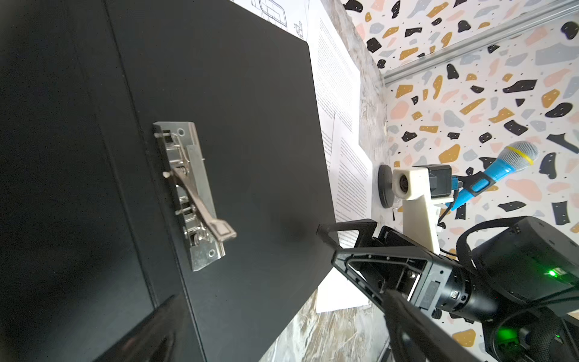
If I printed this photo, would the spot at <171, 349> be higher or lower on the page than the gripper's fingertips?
lower

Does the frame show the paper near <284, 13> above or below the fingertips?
above

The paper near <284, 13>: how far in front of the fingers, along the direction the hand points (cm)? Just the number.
25.9

